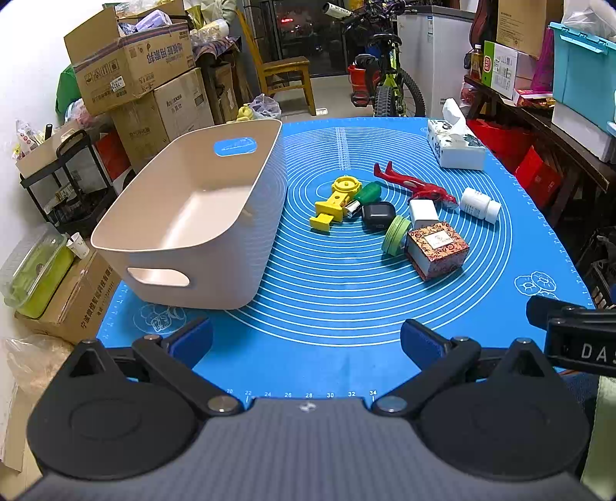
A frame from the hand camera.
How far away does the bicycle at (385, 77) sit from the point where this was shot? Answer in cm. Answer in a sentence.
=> The bicycle at (385, 77) appears at a camera distance of 100.3 centimeters.
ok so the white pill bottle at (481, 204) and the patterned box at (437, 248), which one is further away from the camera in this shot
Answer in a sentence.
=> Between the white pill bottle at (481, 204) and the patterned box at (437, 248), the one lying at greater depth is the white pill bottle.
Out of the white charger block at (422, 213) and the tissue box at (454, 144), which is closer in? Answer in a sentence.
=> For the white charger block at (422, 213) versus the tissue box at (454, 144), closer to the camera is the white charger block.
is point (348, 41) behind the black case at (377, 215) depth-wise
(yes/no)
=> Yes.
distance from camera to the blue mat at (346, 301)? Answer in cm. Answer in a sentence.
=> The z-distance from the camera to the blue mat at (346, 301) is 31.7 centimeters.
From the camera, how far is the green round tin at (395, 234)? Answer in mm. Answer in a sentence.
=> The camera is separated from the green round tin at (395, 234) by 322 millimeters.
